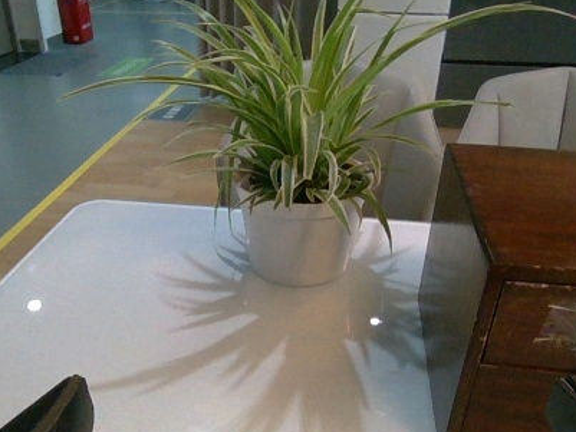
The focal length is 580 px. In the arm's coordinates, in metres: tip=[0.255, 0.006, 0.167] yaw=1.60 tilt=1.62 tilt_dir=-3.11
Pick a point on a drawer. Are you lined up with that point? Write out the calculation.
Drawer: pixel (539, 315)
Spot straight below the gripper: below the picture
Gap right in the picture ~ 0.197 m
Gap up in the picture ~ 0.272 m
Picture right, in the arm's axes = (cos(yaw), sin(yaw)) = (cos(1.60), sin(1.60)) = (-0.029, 1.000)
Picture up, in the arm's axes = (-sin(yaw), cos(yaw)) = (-1.000, -0.029)
Move = gap right * picture right + gap up * picture up = 0.197 * (-0.029, 1.000) + 0.272 * (-1.000, -0.029) = (-0.278, 0.189) m
New position = tip + move = (0.255, 0.006) + (-0.278, 0.189) = (-0.023, 0.195) m
Distance to move = sqrt((-0.278)**2 + 0.189**2) = 0.336 m
Lined up (within 0.02 m)? 0.336 >= 0.02, so no
